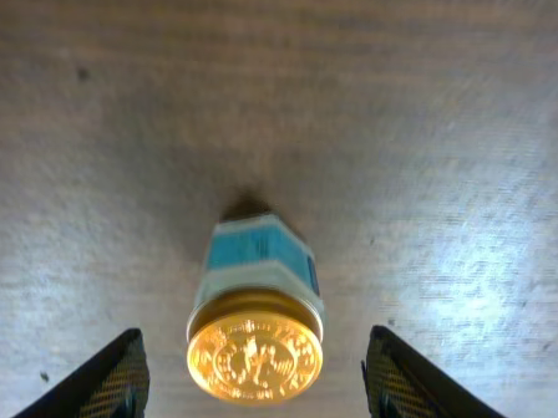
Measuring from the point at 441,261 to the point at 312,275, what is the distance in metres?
0.061

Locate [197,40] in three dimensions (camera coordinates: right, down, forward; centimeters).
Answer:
(-2.5, -5.2, 12.4)

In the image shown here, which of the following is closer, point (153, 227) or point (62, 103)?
point (62, 103)

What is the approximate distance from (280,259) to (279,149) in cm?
3.9

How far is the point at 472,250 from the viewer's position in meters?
0.164

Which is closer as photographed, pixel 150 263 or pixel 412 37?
pixel 412 37

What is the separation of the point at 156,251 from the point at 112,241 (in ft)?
0.057

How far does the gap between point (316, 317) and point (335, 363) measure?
0.085 m

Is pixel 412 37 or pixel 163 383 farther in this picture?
pixel 163 383

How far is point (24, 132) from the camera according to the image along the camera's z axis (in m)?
0.135

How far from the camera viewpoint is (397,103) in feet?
0.444

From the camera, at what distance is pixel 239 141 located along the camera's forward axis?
14.0 cm

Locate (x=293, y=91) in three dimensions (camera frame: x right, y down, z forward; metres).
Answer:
(0.004, -0.038, 0.132)

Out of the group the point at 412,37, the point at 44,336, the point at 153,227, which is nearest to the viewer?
the point at 412,37

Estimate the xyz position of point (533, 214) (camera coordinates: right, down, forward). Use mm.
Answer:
(97, 2, 157)

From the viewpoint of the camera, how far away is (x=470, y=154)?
145mm

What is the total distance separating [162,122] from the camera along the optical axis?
0.444 feet

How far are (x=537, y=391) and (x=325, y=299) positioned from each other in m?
0.125

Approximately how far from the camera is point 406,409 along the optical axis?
0.072 meters

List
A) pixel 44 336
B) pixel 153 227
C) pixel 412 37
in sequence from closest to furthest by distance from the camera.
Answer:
pixel 412 37
pixel 153 227
pixel 44 336

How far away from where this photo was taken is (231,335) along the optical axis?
0.111 metres

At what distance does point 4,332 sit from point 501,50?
22.8 cm

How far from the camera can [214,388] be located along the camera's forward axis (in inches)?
4.74
